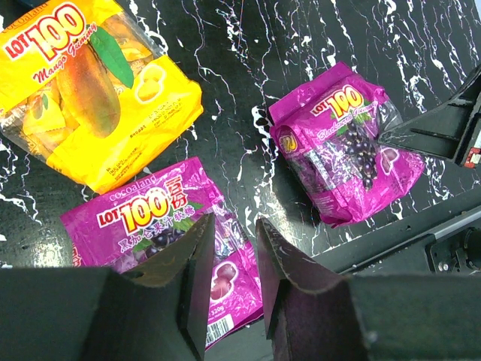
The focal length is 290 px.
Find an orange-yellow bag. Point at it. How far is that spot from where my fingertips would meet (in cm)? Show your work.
Where the fingertips would meet: pixel (237, 221), depth ≈ 14.9 cm
Orange-yellow bag: pixel (94, 99), depth ≈ 24.1 cm
Ahead = object depth - fingertip depth = 24.1 - 14.9 = 9.2 cm
Right of the fingertips ≈ -12.0 cm
Down from the fingertips ≈ -8.9 cm
Straight-line distance = √(ahead² + right² + down²) = √(9.2² + (-12.0)² + (-8.9)²) = 17.5 cm
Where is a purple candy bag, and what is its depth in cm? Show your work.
Location: (329, 120)
Edge pixels: (310, 82), (384, 206)
Apparent span = √((384 - 310)² + (206 - 82)²) = 144 px
Actual span ≈ 16.9 cm
Distance = focal length × actual span / apparent span = 290 × 16.9 / 144 = 34.0 cm
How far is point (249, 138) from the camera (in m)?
0.36
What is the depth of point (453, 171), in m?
0.50
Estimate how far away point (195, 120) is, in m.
0.34
